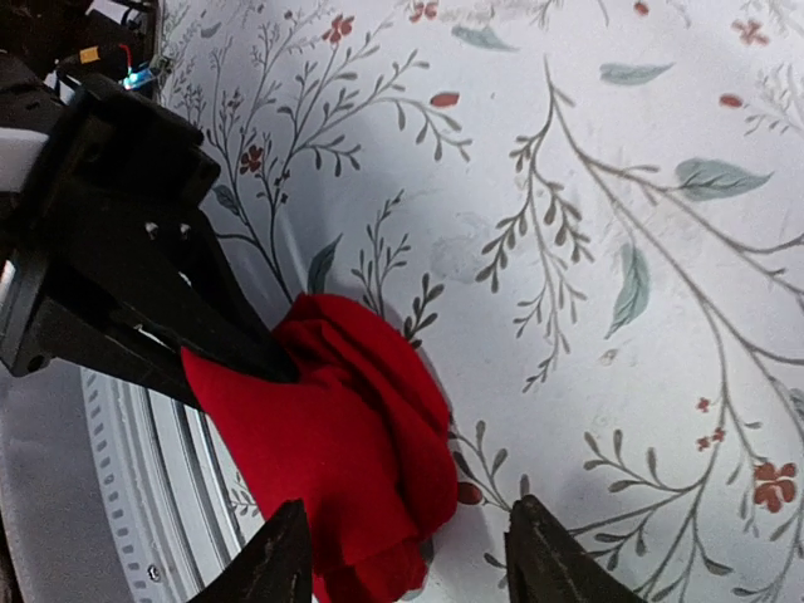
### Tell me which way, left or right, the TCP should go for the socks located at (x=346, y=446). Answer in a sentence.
From the hand's current position, the socks located at (x=346, y=446) are to the left.

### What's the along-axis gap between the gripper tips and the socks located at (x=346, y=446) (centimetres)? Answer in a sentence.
Ignoring sideways offset, the socks located at (x=346, y=446) are ahead of the fingertips along the approach axis by 1.7cm.

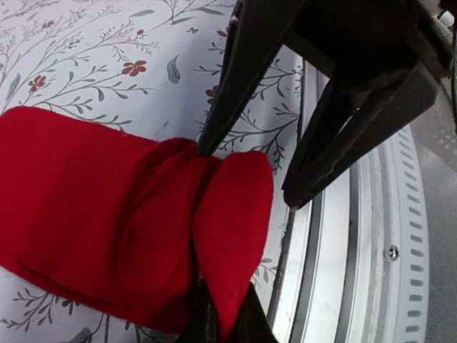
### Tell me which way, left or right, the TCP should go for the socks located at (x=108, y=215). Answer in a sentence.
From the hand's current position, the socks located at (x=108, y=215) are to the left.

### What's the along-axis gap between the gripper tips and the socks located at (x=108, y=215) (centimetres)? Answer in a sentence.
Ignoring sideways offset, the socks located at (x=108, y=215) are ahead of the fingertips along the approach axis by 1.6cm.

